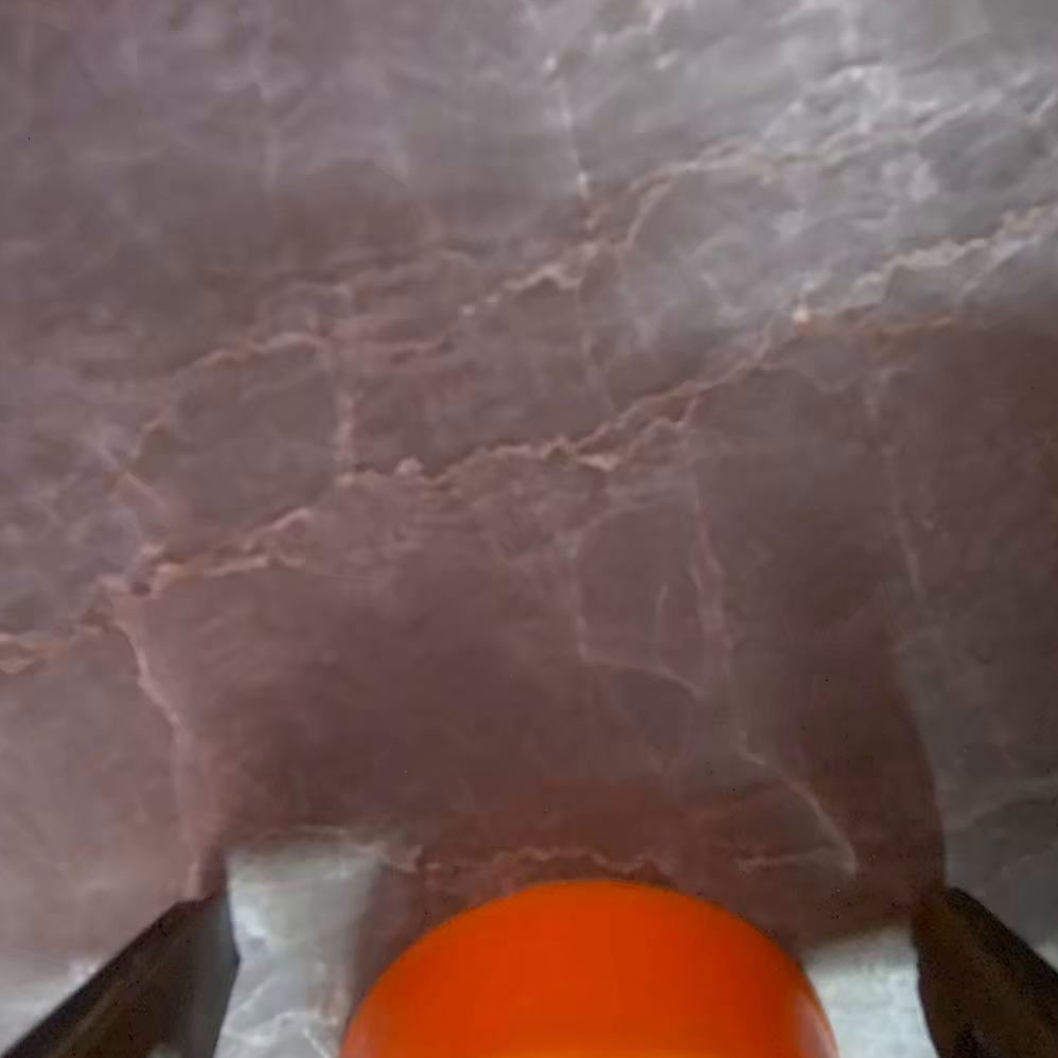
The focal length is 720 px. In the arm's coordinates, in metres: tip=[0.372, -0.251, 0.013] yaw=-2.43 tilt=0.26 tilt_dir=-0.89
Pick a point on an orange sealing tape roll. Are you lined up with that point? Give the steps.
Orange sealing tape roll: at (594, 1027)
Spot straight below the gripper: (569, 930)
Offset right in the picture ~ 0.003 m
Offset up in the picture ~ 0.003 m
Picture right, in the arm's axes = (cos(yaw), sin(yaw)) = (cos(-2.43), sin(-2.43)) = (-0.757, -0.653)
Picture up, in the arm's axes = (-sin(yaw), cos(yaw)) = (0.653, -0.757)
Move = offset right * picture right + offset up * picture up = 0.003 * (-0.757, -0.653) + 0.003 * (0.653, -0.757) = (0.000, -0.004) m
New position = tip + move = (0.372, -0.251) + (0.000, -0.004) = (0.372, -0.255) m
Length of the move = sqrt(0.000**2 + (-0.004)**2) = 0.004 m
Lined up (within 0.02 m)? 0.004 < 0.02, so yes
